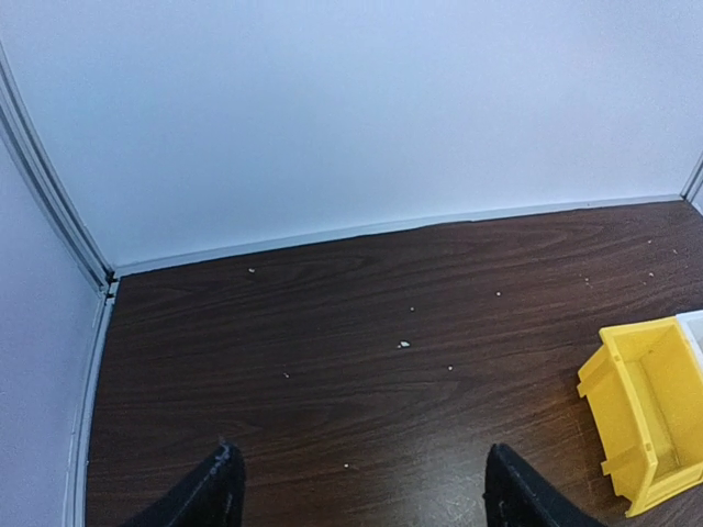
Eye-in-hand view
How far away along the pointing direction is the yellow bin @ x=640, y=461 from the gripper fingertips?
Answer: I'd say 3.1 inches.
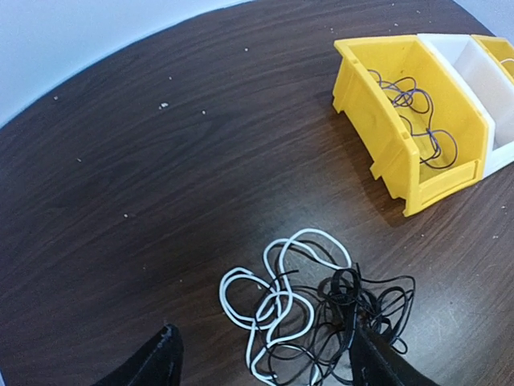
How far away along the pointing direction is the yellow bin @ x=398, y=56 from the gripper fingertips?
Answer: I'd say 9.7 inches.
